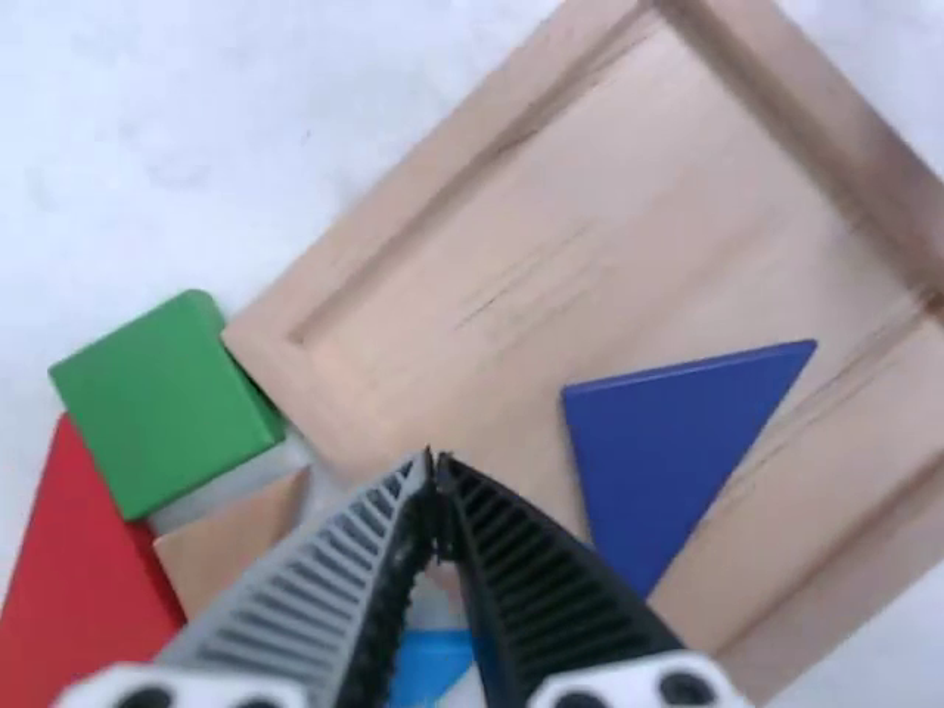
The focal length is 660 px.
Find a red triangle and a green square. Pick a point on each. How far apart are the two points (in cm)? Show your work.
Red triangle: at (59, 592), depth ≈ 13.4 cm
Green square: at (164, 397), depth ≈ 13.0 cm
Difference in the image plane ≈ 4.6 cm
Depth difference = 13.4 - 13.0 = 0.4 cm
Straight-line distance = sqrt(difference in the image plane^2 + depth difference^2) = sqrt(4.6^2 + 0.4^2) = 4.6 cm
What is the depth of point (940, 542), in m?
0.123
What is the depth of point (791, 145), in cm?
12.3
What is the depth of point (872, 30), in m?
0.123
